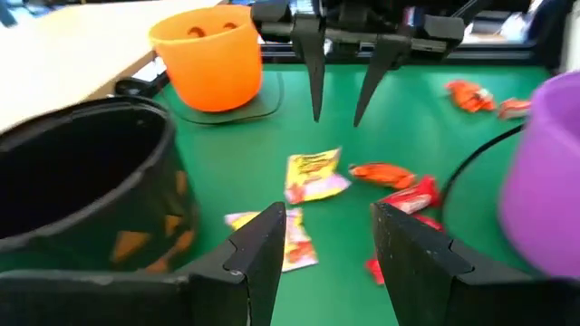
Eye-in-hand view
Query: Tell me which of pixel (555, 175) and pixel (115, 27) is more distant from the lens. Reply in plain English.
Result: Looks like pixel (115, 27).
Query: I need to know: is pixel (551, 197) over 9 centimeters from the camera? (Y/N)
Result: Y
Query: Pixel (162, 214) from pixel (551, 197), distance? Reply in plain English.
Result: Close to 29.1 centimeters.
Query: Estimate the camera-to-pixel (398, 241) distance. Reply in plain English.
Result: Approximately 8.1 centimeters.
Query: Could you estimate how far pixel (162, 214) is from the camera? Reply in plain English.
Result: Close to 23.2 centimeters.
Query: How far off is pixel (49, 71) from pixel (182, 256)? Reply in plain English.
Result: Straight line: 67.8 centimeters.
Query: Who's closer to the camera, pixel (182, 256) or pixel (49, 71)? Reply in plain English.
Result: Pixel (182, 256) is the nearer one.
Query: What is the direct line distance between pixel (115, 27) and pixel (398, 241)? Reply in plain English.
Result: approx 109.8 centimeters
